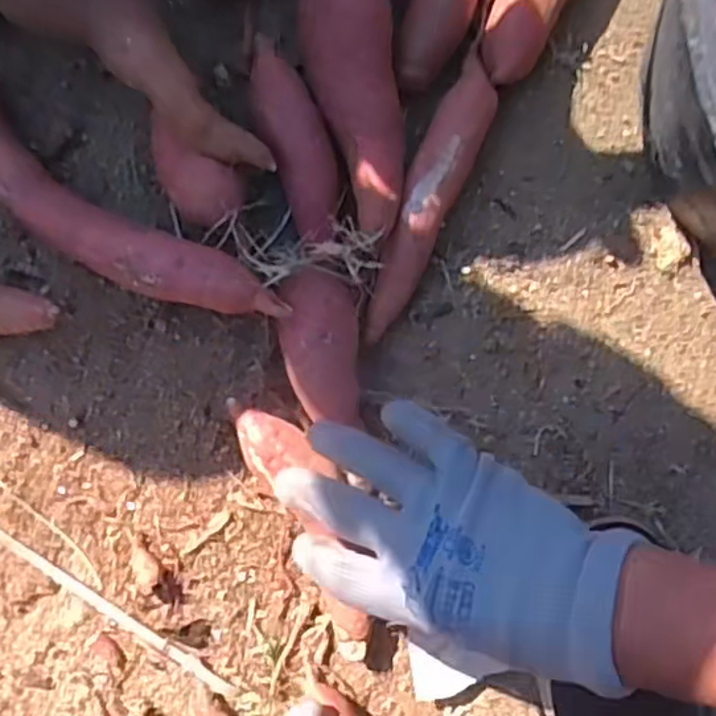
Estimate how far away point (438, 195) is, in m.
0.387
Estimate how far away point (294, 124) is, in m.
0.379
